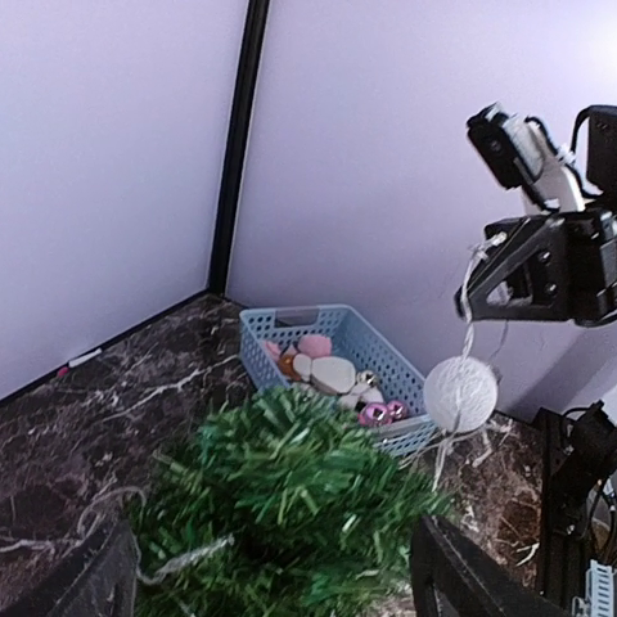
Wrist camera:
> Which way, left or right, should a helper shove the white glittery ball ornament, as seen by the camera, so the gap between it and the gripper shrinks? Return JSON.
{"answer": "left"}
> If the picture were mirrored vertically, on which side of the white glittery ball ornament would the foliage show up, right or left? Return JSON.
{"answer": "left"}
